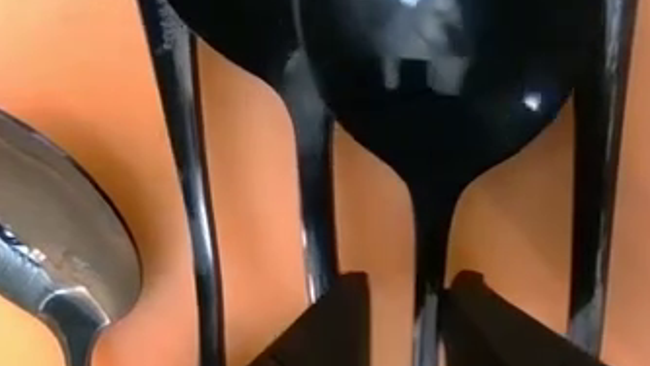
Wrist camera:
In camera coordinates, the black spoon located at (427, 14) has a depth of 8.5 centimetres.
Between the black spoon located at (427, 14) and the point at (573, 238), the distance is 4.3 centimetres.
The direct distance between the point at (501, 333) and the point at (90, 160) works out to 7.8 centimetres.
